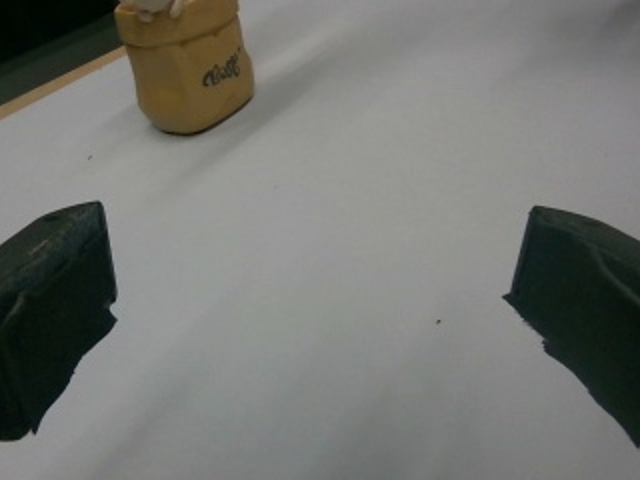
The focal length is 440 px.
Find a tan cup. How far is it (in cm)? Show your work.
Pixel: (193, 65)
Opposite edges: (134, 75), (245, 49)
Apparent size = sqrt((245 - 134)^2 + (75 - 49)^2) = 114 px
Actual size: about 7.5 cm
Depth = focal length * actual size / apparent size = 440 * 7.5 / 114 = 28.9 cm
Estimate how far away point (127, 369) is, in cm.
16.9
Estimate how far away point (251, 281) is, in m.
0.192
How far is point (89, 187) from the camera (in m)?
0.272
